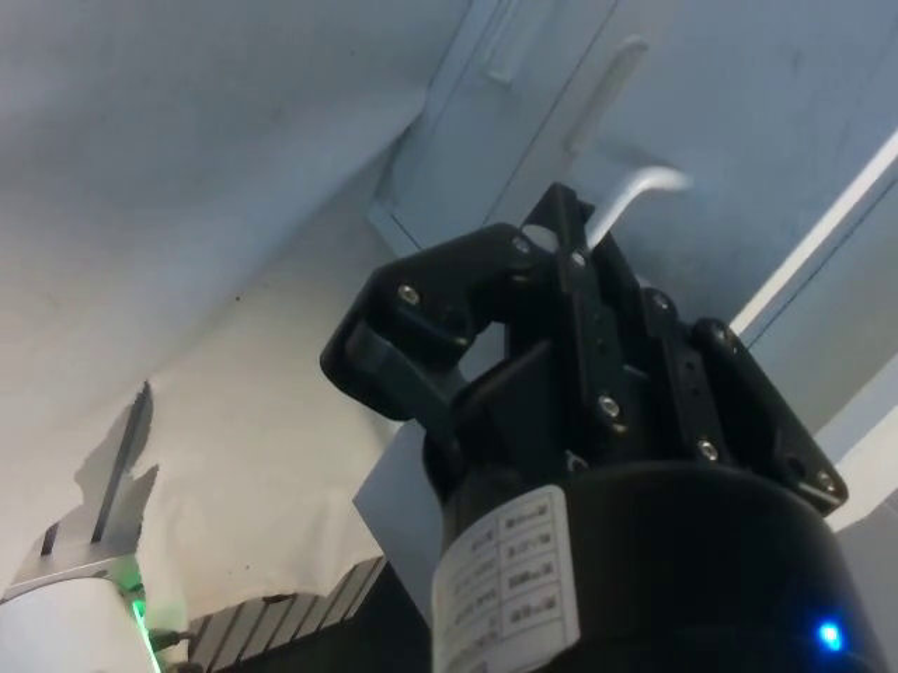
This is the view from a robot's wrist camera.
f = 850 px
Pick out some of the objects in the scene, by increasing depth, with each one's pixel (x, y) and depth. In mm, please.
white cloth sheet: [156, 156], 481 mm
gray metal cabinet: [510, 63], 522 mm

